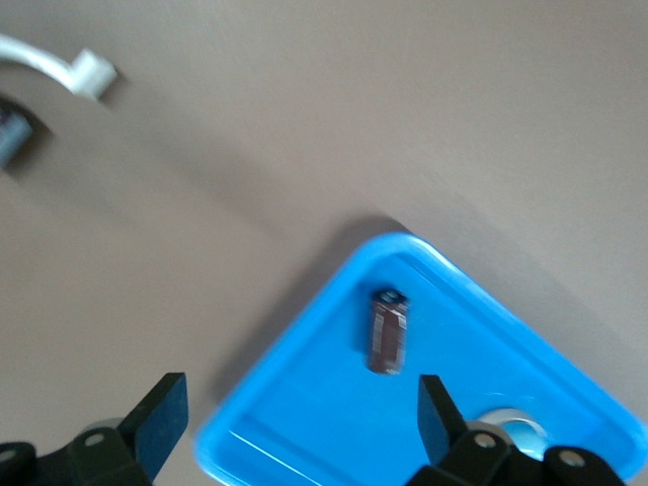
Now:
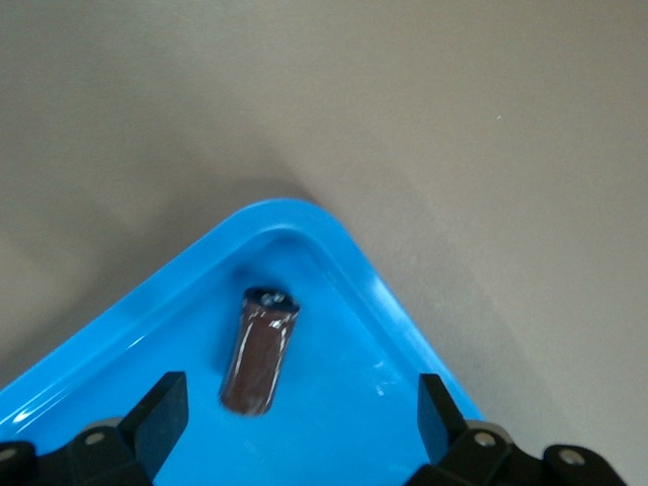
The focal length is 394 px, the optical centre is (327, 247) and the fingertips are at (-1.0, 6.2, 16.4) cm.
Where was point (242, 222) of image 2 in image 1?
[359, 254]
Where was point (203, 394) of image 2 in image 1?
[352, 364]
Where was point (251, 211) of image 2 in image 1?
[363, 246]
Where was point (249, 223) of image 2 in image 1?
[364, 254]
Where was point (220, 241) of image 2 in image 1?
[348, 269]
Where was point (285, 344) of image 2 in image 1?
[406, 324]
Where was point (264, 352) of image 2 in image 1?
[391, 331]
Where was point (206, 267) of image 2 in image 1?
[342, 288]
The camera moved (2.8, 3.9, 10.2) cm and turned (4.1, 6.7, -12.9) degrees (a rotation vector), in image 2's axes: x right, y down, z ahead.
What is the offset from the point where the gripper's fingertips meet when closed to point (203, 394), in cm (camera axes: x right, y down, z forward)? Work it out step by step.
In image 1: (352, 364)
Lens distortion: small
Corrected for the turn = (352, 364) rotated by (-4.1, -6.7, 12.9) degrees = (276, 393)
Disparity in x = 276 - 203 = 73 px
Pixels from centre = 276 - 327 = -51 px
Depth = (focal length * move right - pixels from centre * move ahead) / disparity = (394 * 2.8 - (-51) * 10.2) / 73 = (1103.2 - (-520.2)) / 73 = 1623.4 / 73 = 22.2 cm
Right of the camera ≈ -7.1 cm
Down from the camera ≈ 8.4 cm
Offset = (right, down, depth) - fingertips = (-7.1, 8.4, 22.2) - (-1.0, 6.2, 16.4) = (-6.1, 2.2, 5.8) cm
If I closed now, would that point be between the fingertips? no
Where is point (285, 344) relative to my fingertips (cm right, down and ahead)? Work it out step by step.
In image 1: (406, 324)
Lens distortion: small
Corrected for the turn = (406, 324) rotated by (-4.1, -6.7, 12.9) degrees = (338, 363)
Disparity in x = 338 - 285 = 53 px
Pixels from centre = 338 - 327 = 11 px
Depth = (focal length * move right - pixels from centre * move ahead) / disparity = (394 * 2.8 - 11 * 10.2) / 53 = (1103.2 - 112.2) / 53 = 991 / 53 = 18.7 cm
Right of the camera = (x - centre x) * depth / focal length = (285 - 327) * 18.7 / 394 = -2.0 cm
Down from the camera = (y - centre y) * depth / focal length = (344 - 247) * 18.7 / 394 = 4.6 cm
Offset = (right, down, depth) - fingertips = (-2.0, 4.6, 18.7) - (-1.0, 6.2, 16.4) = (-1.0, -1.6, 2.3) cm
If I closed now, would that point be between the fingertips? no
